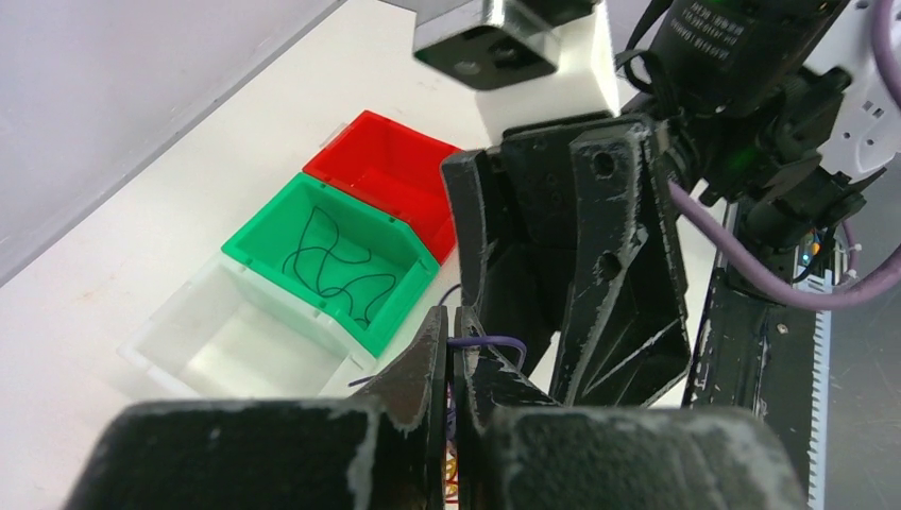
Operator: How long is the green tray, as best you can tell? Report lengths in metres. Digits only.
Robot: 0.182
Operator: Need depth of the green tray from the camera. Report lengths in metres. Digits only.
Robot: 0.539
